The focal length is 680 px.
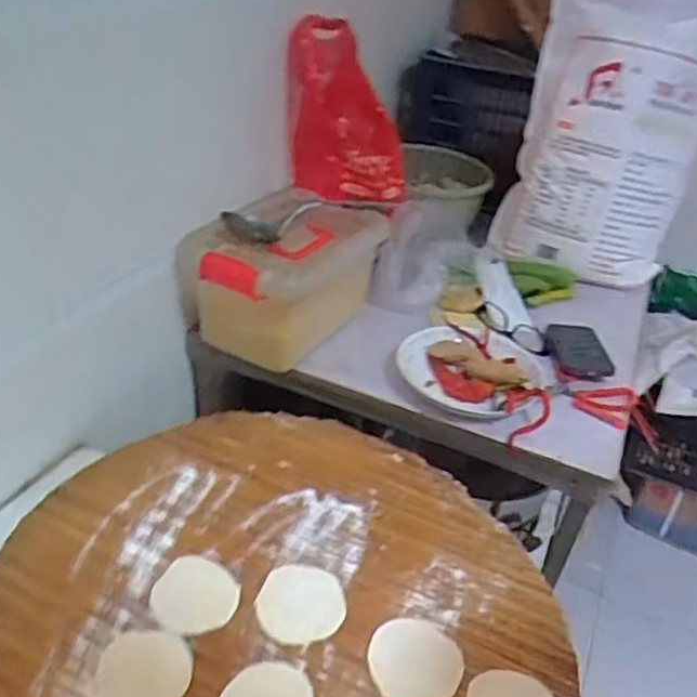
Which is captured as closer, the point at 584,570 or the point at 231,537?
the point at 231,537

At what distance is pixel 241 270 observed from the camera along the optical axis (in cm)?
86.4

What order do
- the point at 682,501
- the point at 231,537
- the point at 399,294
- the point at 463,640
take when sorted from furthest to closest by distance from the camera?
the point at 682,501, the point at 399,294, the point at 231,537, the point at 463,640

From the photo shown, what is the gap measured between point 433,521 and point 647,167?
0.813m

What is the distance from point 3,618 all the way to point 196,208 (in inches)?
32.74

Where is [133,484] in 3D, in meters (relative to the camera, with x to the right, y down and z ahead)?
(-0.200, 0.127, 0.630)

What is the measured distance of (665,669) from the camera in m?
1.473

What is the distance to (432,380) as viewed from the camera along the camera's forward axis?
0.937 metres

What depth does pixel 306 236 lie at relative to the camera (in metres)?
1.040

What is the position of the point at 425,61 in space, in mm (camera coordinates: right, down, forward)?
(171, -633, 1521)

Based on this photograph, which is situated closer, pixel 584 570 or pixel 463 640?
pixel 463 640

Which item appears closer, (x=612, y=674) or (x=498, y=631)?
(x=498, y=631)

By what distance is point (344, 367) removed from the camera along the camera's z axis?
3.205 ft

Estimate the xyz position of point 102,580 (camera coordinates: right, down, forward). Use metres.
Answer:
(-0.200, 0.189, 0.547)

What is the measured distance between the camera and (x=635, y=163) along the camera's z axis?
3.763 feet

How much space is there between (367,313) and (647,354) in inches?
31.01

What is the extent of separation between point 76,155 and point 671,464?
1.473 metres

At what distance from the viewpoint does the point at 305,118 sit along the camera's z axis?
106.5cm

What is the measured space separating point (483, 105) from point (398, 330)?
640 mm

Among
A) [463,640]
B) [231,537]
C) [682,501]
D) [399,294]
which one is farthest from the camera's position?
[682,501]

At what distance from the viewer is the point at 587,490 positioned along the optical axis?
0.818 metres

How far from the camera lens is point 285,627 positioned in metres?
0.520

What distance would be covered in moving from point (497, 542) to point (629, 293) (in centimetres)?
77.3
